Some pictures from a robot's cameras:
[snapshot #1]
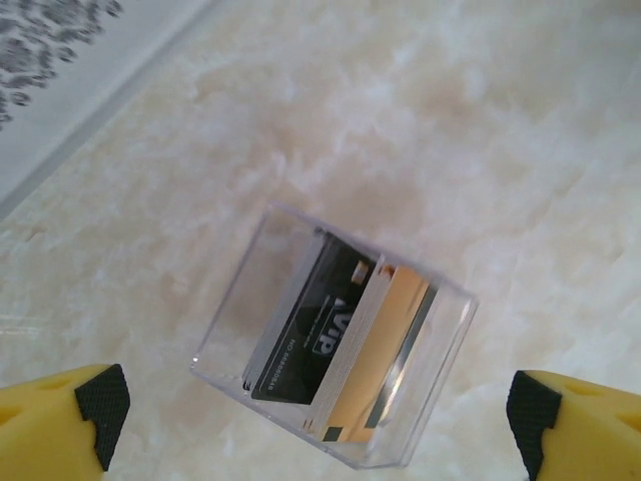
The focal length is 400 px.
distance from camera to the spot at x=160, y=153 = 340 mm.
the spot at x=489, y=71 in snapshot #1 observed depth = 261 mm.
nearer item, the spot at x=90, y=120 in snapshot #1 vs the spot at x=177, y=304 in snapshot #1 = The spot at x=177, y=304 in snapshot #1.
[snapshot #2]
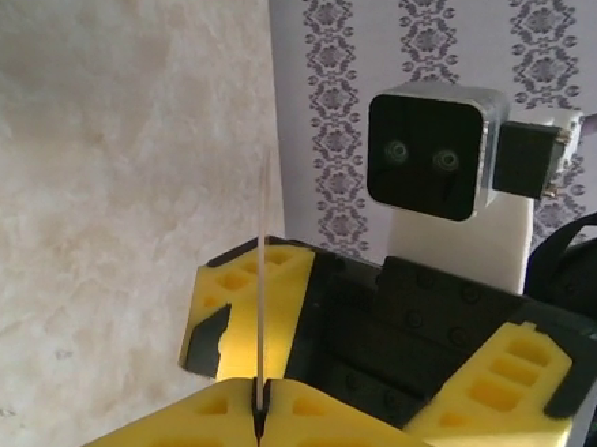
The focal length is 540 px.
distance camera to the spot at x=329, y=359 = 211 mm.
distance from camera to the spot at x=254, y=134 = 661 mm.
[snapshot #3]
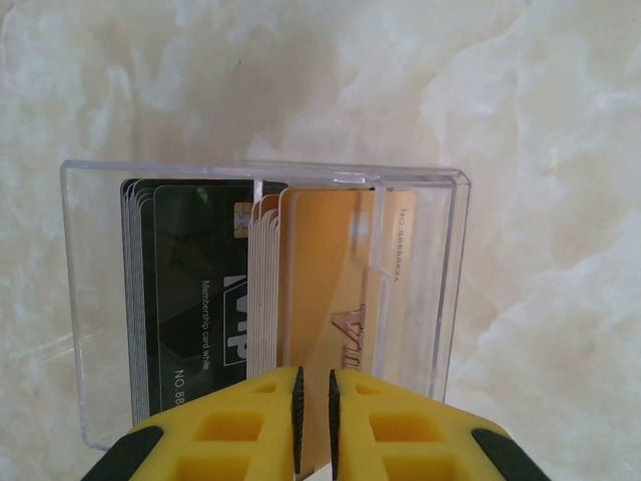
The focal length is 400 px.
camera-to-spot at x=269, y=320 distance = 107 mm.
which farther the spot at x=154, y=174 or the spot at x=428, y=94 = The spot at x=154, y=174.
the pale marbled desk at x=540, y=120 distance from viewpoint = 120 mm.
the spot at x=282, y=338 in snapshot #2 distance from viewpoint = 191 mm.
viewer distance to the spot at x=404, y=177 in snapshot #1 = 262 mm.
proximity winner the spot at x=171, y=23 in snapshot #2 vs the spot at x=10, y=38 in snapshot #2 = The spot at x=10, y=38 in snapshot #2.
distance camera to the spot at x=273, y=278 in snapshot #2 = 178 mm.
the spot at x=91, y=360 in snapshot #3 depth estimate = 239 mm.
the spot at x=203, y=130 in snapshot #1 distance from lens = 330 mm.
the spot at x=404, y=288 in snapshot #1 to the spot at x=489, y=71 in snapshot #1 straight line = 167 mm.
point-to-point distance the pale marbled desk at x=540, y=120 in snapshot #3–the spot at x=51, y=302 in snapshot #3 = 279 mm.
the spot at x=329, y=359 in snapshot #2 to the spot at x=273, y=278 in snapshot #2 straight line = 51 mm.
